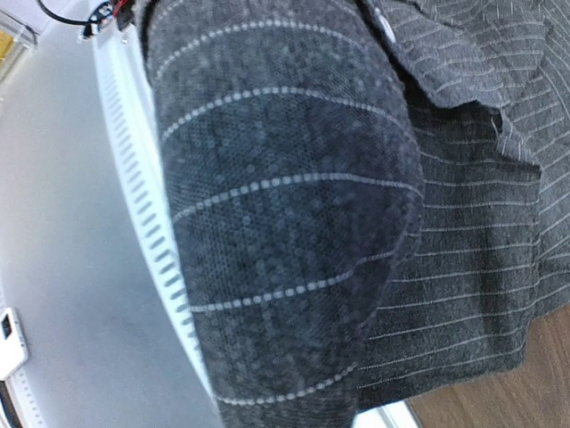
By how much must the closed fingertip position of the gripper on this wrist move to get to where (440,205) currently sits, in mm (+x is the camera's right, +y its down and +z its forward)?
(78, -58, 55)

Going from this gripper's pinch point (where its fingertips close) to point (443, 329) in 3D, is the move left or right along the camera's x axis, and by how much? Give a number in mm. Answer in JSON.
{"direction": "right", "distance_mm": 79}

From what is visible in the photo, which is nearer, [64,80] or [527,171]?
[527,171]

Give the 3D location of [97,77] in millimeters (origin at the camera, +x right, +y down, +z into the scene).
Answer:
(-236, -166, 294)

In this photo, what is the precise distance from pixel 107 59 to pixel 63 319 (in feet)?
1.022

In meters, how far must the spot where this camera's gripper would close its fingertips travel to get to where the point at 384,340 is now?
0.062

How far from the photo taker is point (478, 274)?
0.139 metres

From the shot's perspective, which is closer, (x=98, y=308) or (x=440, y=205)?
(x=440, y=205)

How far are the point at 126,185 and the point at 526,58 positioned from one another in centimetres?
34.0

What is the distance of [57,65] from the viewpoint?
1.131 ft

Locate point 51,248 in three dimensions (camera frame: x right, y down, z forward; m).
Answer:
(-0.277, 0.042, 0.274)

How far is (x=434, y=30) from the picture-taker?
0.534 ft

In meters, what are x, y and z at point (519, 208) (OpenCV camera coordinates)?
(0.130, -0.002, 0.137)

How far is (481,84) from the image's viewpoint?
0.154 m

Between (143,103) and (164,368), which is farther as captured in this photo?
(143,103)

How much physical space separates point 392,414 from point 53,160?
1.438ft

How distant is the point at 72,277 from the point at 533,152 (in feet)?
1.357

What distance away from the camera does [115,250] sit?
24.0 centimetres

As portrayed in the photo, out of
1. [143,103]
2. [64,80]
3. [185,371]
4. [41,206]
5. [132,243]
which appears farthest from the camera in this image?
[64,80]

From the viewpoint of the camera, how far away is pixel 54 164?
0.967ft

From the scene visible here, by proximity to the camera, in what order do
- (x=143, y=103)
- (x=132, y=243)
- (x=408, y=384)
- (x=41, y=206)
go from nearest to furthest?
(x=408, y=384) < (x=132, y=243) < (x=143, y=103) < (x=41, y=206)

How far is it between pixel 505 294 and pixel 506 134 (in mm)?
92

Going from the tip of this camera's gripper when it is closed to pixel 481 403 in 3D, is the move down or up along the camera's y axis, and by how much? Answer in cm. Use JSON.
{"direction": "down", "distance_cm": 7.4}

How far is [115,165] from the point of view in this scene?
0.256 metres

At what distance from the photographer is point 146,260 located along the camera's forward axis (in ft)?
0.747

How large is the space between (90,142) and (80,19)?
29.6 cm

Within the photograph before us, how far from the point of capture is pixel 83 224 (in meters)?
0.259
